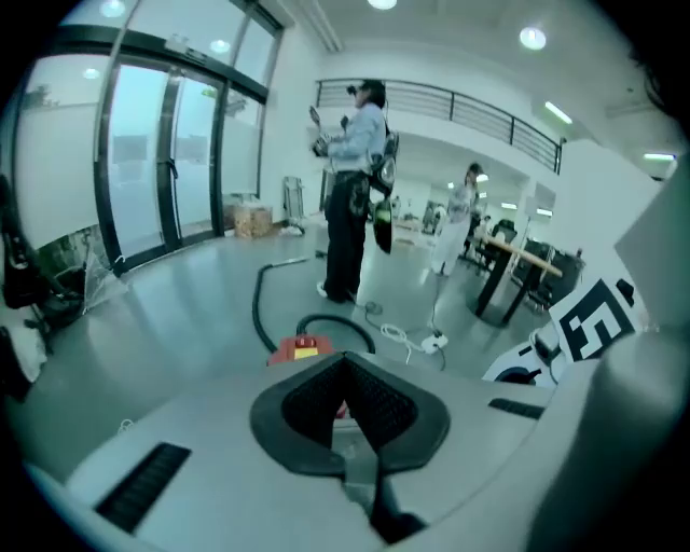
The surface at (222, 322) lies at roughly 3 ft from the camera.
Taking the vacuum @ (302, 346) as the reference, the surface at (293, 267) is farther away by 4 ft.
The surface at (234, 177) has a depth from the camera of 7 ft.
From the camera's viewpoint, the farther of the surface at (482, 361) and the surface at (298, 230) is the surface at (298, 230).
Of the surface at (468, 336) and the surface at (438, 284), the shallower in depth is the surface at (468, 336).
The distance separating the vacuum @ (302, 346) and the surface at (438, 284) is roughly 6 ft.
